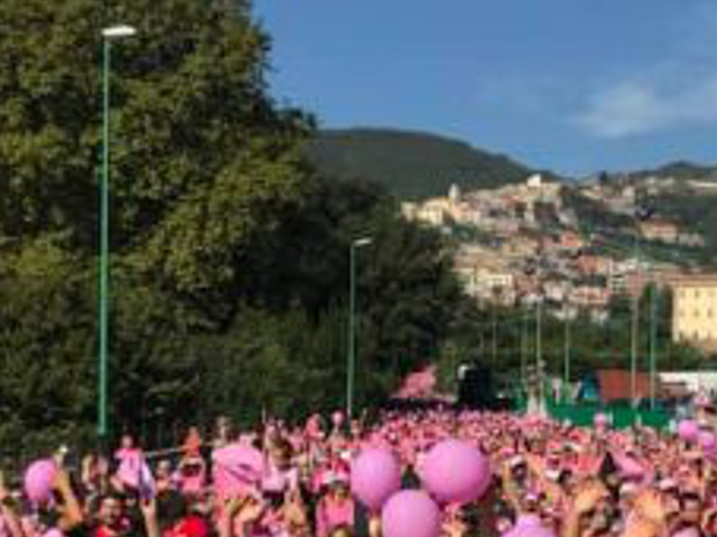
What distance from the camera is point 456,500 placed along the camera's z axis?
7.93m

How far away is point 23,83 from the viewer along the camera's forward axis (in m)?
41.8

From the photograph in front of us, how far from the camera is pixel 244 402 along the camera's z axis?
41.8 m

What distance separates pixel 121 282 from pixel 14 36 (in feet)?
21.4

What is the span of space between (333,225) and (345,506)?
56.8 metres

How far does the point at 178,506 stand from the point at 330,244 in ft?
164

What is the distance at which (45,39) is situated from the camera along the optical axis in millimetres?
42661

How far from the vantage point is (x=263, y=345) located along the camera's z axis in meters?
44.4

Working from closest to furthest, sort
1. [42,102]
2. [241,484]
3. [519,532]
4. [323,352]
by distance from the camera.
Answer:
[519,532]
[241,484]
[42,102]
[323,352]

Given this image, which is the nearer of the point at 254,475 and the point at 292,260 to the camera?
the point at 254,475

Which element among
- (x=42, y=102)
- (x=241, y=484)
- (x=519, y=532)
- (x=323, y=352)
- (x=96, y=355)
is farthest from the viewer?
(x=323, y=352)

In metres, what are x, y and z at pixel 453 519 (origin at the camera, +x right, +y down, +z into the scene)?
(0.46, 1.22, 8.21)

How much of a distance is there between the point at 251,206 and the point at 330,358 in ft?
36.7

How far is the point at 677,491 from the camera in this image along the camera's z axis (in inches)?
537

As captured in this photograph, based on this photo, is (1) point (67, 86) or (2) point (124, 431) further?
(1) point (67, 86)

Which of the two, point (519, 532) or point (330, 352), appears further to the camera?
point (330, 352)

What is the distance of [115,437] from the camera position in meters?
34.3

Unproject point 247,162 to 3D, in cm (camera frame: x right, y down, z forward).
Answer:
(-290, -281, 4570)

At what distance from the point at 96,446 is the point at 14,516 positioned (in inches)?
793

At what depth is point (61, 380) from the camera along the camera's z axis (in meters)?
32.7

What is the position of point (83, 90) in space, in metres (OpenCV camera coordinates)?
(-6.72, -4.40, 42.85)

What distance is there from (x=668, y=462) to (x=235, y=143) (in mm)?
27139

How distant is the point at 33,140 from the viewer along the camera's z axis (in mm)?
41182
